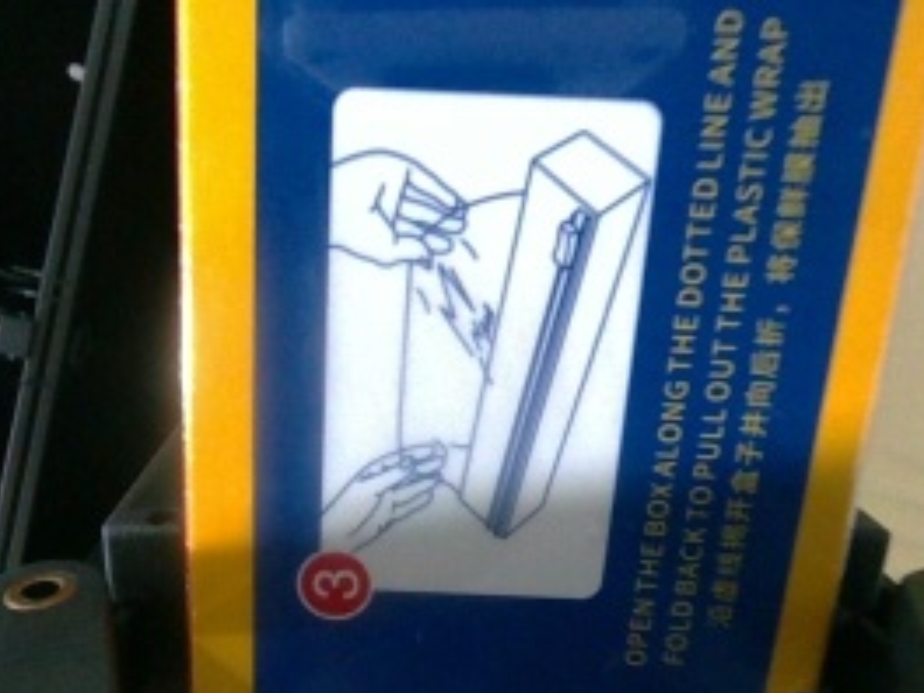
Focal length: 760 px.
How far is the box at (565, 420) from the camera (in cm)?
6.6
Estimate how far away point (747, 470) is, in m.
0.067
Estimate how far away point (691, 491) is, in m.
0.068
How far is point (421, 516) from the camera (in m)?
0.068
